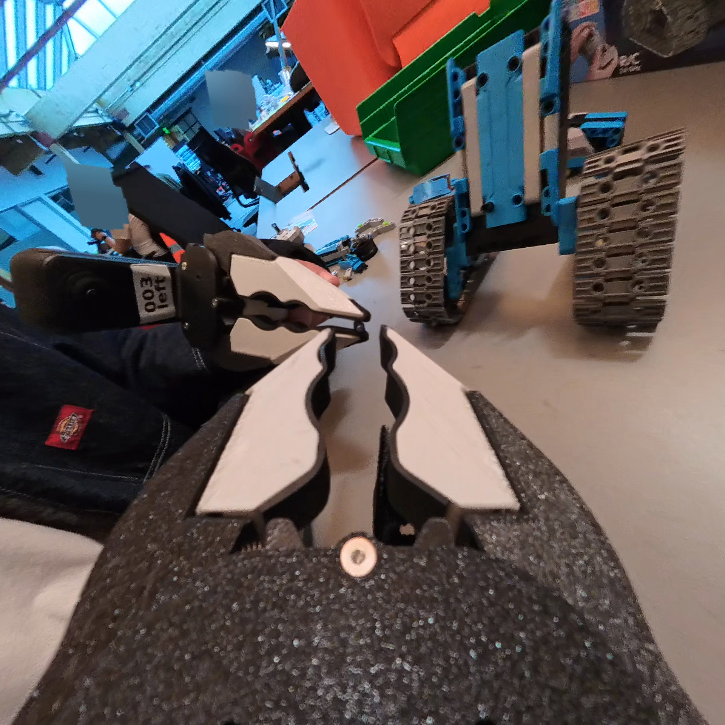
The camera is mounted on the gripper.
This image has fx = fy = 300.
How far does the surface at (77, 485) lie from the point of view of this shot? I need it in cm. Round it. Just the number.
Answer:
25
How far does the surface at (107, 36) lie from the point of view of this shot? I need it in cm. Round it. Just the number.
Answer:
445
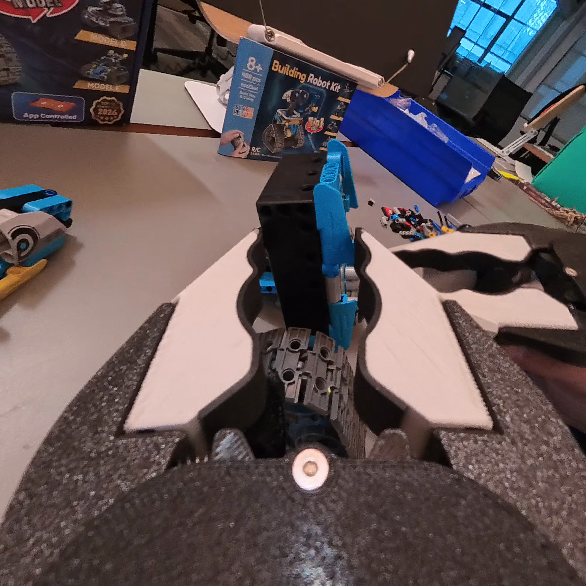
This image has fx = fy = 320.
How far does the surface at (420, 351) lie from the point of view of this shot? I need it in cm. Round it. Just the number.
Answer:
8
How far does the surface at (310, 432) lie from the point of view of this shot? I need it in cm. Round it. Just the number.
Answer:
14
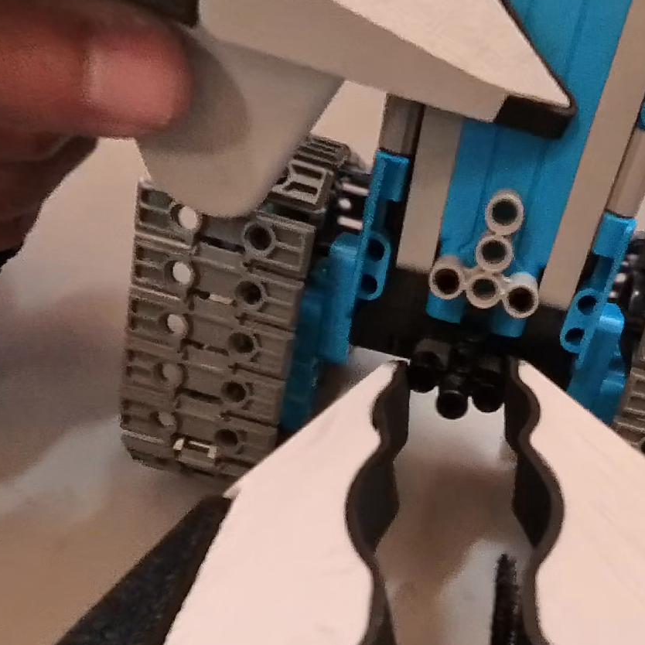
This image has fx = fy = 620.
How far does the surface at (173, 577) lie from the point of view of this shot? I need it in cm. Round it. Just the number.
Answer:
8
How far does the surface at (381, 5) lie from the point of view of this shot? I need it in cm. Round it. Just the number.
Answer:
10
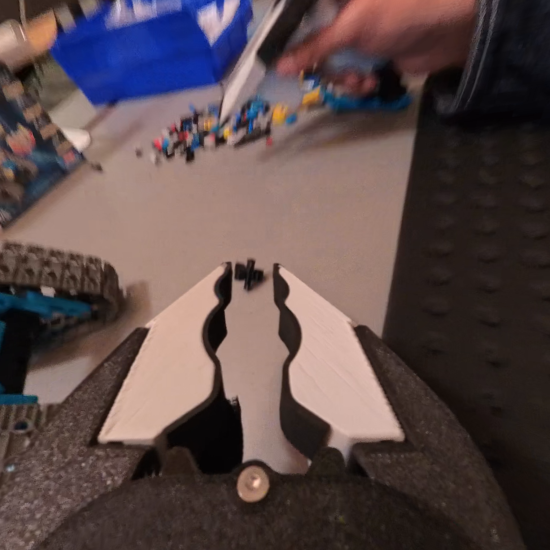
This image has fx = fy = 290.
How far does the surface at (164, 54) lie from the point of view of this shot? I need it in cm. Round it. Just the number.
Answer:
46
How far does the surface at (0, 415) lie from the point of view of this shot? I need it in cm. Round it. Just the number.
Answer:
12
